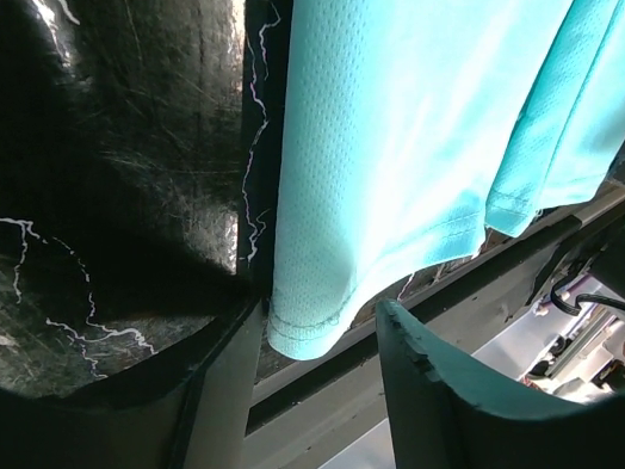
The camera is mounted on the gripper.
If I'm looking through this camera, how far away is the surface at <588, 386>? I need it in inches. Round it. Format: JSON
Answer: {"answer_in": 53}
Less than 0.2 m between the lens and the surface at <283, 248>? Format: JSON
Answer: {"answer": true}
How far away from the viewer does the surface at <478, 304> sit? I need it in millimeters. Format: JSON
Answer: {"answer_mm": 325}
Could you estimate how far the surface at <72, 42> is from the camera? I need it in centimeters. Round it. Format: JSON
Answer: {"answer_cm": 7}
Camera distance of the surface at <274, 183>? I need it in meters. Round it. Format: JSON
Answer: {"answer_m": 0.12}
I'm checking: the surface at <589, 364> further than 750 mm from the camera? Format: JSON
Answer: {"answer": true}
